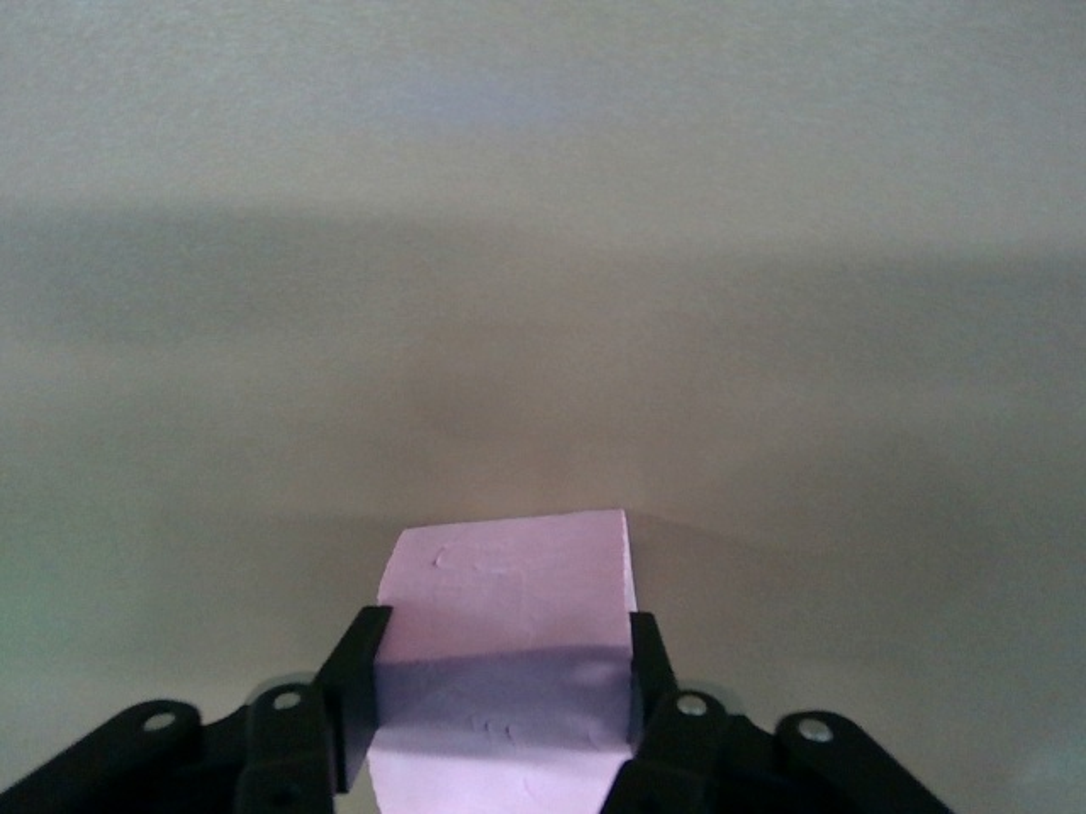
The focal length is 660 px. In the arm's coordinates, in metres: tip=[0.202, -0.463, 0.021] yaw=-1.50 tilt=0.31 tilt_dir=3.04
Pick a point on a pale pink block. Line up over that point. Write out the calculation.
Pale pink block: at (503, 660)
Where the gripper would land: (507, 662)
Gap right in the picture ≈ 0.003 m
Gap up in the picture ≈ 0.022 m
Picture right, in the arm's axes = (cos(yaw), sin(yaw)) = (cos(-1.50), sin(-1.50)) = (0.071, -0.997)
Picture up, in the arm's axes = (-sin(yaw), cos(yaw)) = (0.997, 0.071)
Move = gap right × picture right + gap up × picture up = 0.003 × (0.071, -0.997) + 0.022 × (0.997, 0.071) = (0.022, -0.001) m
Target = tip + move = (0.202, -0.463) + (0.022, -0.001) = (0.224, -0.464) m
Length of the move = √(0.022² + (-0.001)²) = 0.022 m
Lined up to begin with (within 0.02 m)? 0.022 ≥ 0.02, so no
